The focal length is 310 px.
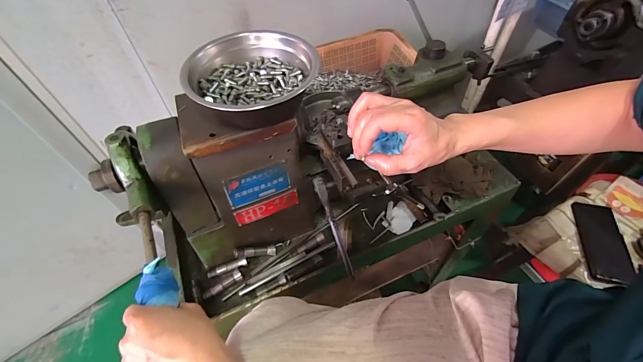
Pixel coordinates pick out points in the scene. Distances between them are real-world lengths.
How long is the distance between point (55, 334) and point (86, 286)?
241 millimetres

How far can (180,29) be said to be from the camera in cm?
72.7

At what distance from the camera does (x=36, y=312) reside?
103.4 cm

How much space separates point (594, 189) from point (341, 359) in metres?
0.700

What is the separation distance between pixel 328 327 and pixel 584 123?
33.7 cm

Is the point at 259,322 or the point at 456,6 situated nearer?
the point at 259,322

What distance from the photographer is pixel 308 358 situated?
0.286 metres

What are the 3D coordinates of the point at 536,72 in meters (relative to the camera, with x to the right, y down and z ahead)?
(0.649, -0.327, 0.921)

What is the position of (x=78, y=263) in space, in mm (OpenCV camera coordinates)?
(-830, 281, 1045)

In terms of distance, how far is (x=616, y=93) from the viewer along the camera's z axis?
31.1 centimetres

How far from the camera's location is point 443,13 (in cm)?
108.2

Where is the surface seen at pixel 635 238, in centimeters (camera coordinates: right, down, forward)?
(60.6, 11.1, 58.9)

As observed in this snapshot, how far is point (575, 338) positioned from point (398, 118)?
0.846 ft

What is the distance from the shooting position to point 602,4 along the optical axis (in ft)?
2.095

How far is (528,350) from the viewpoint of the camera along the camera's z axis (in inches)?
11.90

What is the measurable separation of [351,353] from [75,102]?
32.83 inches

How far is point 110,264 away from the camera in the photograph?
113.5 cm

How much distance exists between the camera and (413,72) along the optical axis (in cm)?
52.6

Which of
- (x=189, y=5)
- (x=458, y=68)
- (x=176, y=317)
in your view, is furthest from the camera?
(x=189, y=5)

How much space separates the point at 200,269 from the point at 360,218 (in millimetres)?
336

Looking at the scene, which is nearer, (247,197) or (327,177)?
(247,197)

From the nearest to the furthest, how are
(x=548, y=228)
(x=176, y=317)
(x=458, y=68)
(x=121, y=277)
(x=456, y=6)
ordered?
(x=176, y=317) < (x=458, y=68) < (x=548, y=228) < (x=456, y=6) < (x=121, y=277)

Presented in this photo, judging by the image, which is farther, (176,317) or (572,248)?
(572,248)
